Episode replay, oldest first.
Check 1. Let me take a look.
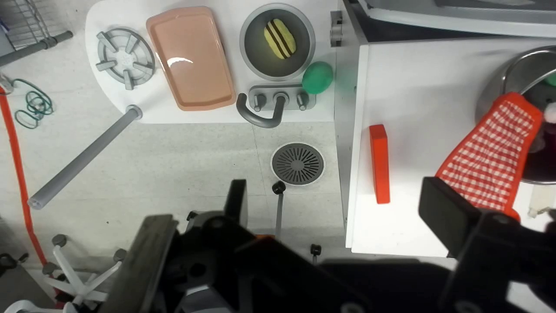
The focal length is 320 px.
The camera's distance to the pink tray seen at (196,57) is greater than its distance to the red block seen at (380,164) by 36 centimetres.
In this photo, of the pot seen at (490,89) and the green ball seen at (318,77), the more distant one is the green ball.
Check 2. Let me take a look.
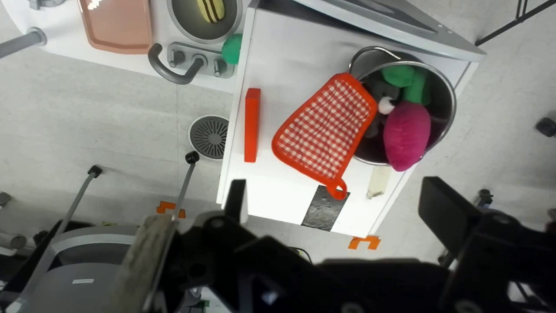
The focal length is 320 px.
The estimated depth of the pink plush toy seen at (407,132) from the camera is 32 centimetres.
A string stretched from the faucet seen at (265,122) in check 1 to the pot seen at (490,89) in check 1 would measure 38 centimetres.
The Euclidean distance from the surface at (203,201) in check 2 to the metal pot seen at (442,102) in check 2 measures 143 centimetres.
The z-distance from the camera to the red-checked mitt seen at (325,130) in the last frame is 33 centimetres.
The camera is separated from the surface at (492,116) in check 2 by 126 centimetres.
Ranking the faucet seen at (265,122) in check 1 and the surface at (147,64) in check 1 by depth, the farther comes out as the surface at (147,64) in check 1.
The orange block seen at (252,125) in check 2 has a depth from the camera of 38 centimetres.
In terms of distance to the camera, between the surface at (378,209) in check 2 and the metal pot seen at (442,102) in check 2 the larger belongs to the surface at (378,209) in check 2.
